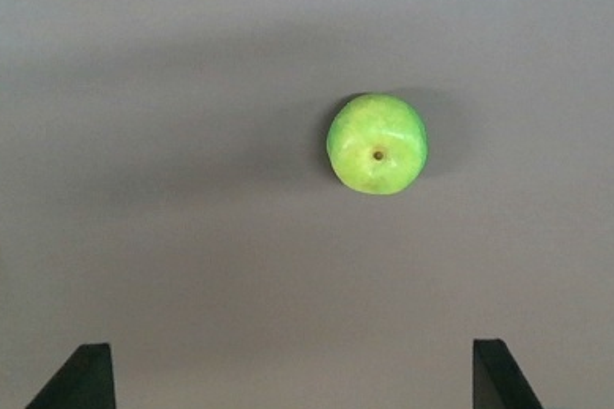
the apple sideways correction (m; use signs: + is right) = +0.048
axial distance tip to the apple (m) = 0.316
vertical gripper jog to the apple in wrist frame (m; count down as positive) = -0.016
